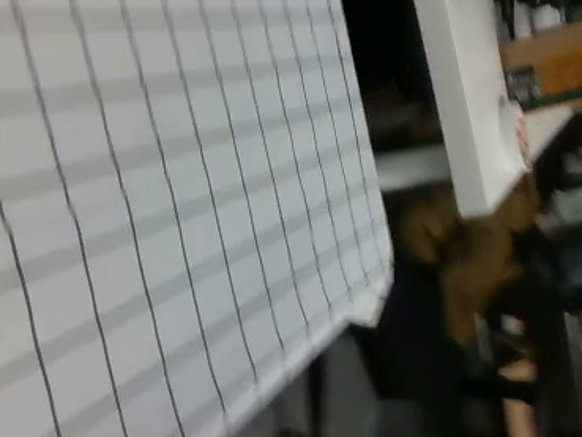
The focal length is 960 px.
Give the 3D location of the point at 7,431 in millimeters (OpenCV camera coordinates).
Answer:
(-126, 94, 429)

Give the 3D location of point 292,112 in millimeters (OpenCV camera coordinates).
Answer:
(1, -83, 756)

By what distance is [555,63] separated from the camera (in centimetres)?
128.9

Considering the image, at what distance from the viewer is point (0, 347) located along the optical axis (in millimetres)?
431

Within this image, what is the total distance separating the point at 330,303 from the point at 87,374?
12.59 inches

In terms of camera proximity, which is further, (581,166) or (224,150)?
(581,166)

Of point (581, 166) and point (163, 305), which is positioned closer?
point (163, 305)

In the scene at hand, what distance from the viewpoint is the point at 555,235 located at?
2021mm

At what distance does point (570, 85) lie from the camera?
4.225 ft

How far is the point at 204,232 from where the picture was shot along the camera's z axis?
0.605 m

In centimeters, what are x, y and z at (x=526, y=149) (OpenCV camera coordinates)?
(32.8, -9.7, 133.4)

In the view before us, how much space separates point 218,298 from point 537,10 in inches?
43.35

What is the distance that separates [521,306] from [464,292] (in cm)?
13.2

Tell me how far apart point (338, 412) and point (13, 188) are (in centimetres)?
172.1

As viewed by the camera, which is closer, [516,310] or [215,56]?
[215,56]

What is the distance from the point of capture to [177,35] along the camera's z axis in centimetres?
61.4

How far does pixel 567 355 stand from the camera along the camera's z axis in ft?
7.203

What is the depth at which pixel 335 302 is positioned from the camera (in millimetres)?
781

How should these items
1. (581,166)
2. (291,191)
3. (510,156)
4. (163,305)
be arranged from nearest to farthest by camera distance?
(163,305) < (291,191) < (510,156) < (581,166)

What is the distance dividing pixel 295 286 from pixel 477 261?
151.3 centimetres

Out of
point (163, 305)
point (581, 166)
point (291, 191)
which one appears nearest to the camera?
point (163, 305)

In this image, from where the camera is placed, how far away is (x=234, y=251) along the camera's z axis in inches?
25.10

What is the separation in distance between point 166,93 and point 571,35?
0.839 metres
